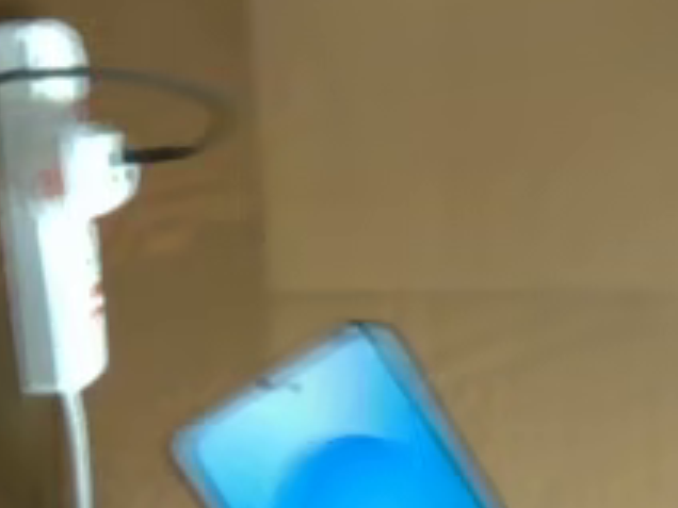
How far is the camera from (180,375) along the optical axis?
815 mm

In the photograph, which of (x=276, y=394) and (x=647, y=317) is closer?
(x=276, y=394)

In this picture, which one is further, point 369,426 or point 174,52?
point 174,52

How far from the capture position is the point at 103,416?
0.69 m

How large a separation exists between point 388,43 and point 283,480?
0.69 m

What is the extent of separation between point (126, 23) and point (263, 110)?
25.1 centimetres

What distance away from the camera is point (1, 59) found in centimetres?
57.2

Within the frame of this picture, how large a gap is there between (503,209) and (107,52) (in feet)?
1.25

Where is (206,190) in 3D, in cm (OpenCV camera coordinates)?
(-10.7, -5.1, 87.3)

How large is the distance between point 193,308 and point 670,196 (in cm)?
41.1

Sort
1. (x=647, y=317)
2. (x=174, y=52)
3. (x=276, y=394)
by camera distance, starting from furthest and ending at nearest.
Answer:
1. (x=647, y=317)
2. (x=174, y=52)
3. (x=276, y=394)

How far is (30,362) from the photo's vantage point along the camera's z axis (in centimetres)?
59.0

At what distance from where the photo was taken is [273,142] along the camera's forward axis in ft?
3.24

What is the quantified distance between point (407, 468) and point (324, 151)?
69.0 centimetres

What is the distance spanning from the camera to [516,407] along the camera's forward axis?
0.95m

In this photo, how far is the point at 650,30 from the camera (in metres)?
0.86

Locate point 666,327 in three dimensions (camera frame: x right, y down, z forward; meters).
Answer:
(0.289, 0.065, 0.894)

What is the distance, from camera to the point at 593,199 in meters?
0.90

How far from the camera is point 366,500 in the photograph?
30.0 centimetres

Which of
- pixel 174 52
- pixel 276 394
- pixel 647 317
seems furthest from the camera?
pixel 647 317

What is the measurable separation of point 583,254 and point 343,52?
0.28 m

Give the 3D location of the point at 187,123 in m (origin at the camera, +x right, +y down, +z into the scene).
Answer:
(-0.118, -0.102, 0.841)
